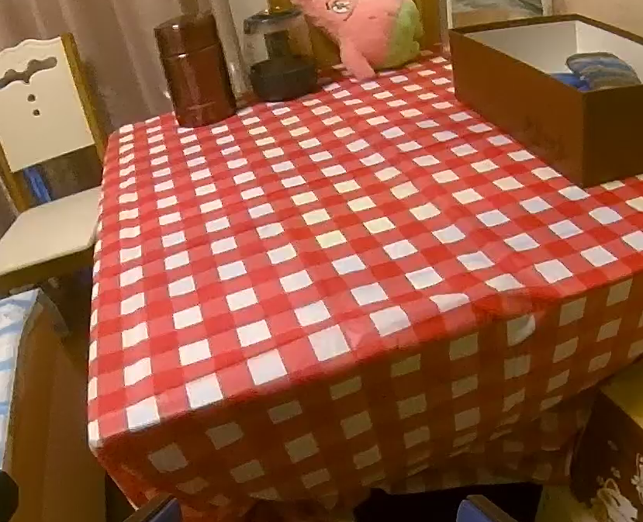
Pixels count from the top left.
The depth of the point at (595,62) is 70.9cm.
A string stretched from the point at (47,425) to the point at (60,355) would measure 24.2cm.
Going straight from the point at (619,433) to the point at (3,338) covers 112.4cm.
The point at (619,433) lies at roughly 60.4cm from the camera.
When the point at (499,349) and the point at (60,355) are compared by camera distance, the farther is the point at (60,355).
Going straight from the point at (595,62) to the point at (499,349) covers 47.6cm.
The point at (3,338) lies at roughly 106.8cm from the camera.
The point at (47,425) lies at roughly 106.2cm from the camera.
